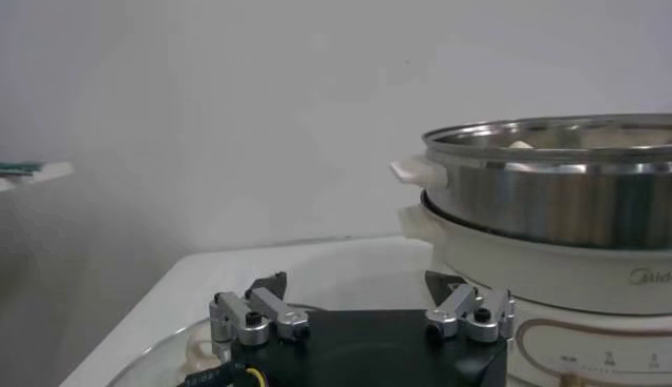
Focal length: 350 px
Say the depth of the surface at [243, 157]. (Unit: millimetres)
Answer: around 634 millimetres
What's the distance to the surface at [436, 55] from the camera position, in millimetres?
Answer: around 601 millimetres
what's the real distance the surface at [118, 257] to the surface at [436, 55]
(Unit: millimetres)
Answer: around 712 millimetres
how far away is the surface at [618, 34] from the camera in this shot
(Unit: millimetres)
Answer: around 603 millimetres
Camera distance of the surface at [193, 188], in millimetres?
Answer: around 646 millimetres
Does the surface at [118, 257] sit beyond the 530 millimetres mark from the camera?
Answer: yes
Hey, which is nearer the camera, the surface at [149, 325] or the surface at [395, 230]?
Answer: the surface at [149, 325]
